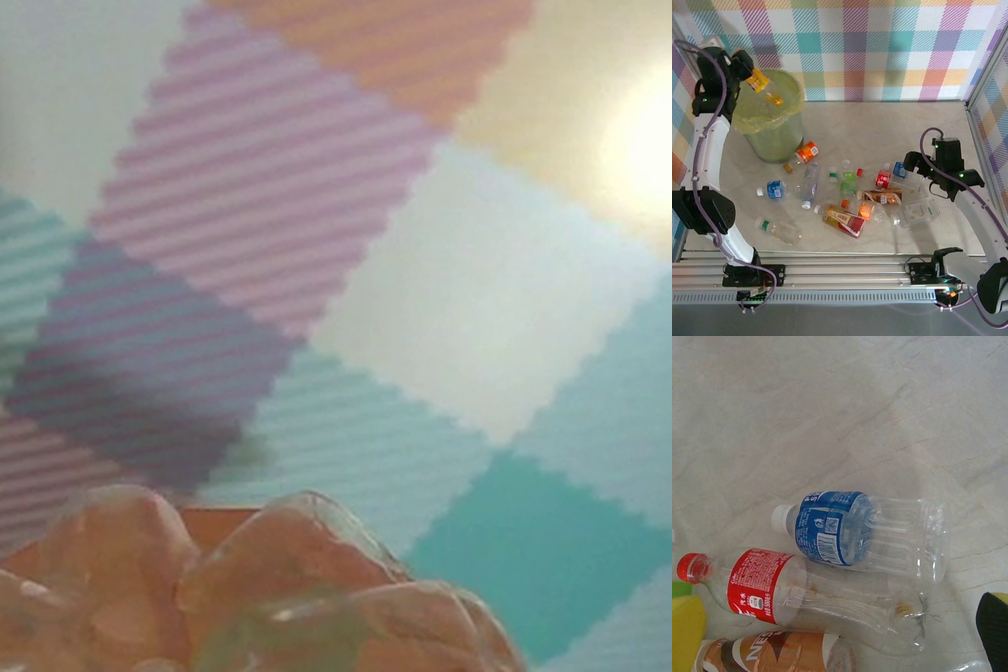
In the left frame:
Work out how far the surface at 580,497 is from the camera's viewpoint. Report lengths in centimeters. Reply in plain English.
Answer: From the viewpoint of this photo, the surface at 580,497 is 38.5 centimeters away.
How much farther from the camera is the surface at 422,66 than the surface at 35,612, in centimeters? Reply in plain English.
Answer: The surface at 422,66 is more remote from the camera than the surface at 35,612 by 23.4 centimeters.
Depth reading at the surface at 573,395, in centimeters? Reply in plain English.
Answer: The distance between the lens and the surface at 573,395 is 36.3 centimeters.
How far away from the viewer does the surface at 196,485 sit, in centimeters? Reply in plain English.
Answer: The surface at 196,485 is at a depth of 38.3 centimeters.
